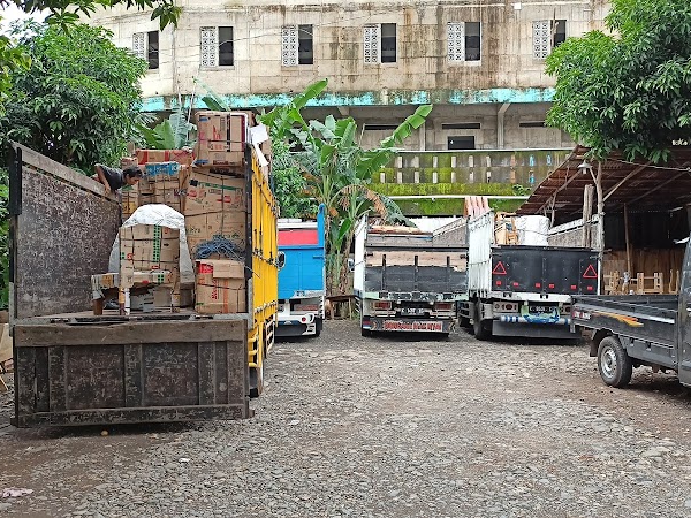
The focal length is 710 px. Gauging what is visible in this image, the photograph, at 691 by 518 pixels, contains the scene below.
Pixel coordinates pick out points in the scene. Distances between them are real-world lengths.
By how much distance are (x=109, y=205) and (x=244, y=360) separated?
11.3 feet

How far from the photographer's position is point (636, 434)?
638cm

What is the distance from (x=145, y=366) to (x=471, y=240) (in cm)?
1134

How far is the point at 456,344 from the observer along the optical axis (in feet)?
44.8

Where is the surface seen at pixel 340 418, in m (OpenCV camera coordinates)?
(-0.05, 1.63, 7.24)

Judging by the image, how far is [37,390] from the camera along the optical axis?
615 centimetres

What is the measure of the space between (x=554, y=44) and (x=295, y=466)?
24.4 meters

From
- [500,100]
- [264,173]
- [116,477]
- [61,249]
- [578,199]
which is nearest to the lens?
[116,477]

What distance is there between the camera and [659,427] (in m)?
6.65

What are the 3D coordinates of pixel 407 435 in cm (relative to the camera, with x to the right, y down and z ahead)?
(57, 162, 646)

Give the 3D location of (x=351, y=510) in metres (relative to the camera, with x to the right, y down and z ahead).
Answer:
(0.04, 1.61, 4.53)

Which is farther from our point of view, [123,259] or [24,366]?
[123,259]

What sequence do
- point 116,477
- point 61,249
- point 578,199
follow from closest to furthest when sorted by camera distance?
point 116,477 < point 61,249 < point 578,199

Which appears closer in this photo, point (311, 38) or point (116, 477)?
point (116, 477)

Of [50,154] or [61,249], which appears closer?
[61,249]

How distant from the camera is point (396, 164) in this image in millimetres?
22964

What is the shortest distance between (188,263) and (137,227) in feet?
2.10

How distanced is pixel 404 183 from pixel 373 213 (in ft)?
10.8

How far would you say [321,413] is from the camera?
24.5ft

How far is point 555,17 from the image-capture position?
86.0 ft

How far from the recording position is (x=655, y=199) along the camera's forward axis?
18236 millimetres

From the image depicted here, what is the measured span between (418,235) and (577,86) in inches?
195

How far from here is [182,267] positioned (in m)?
7.52
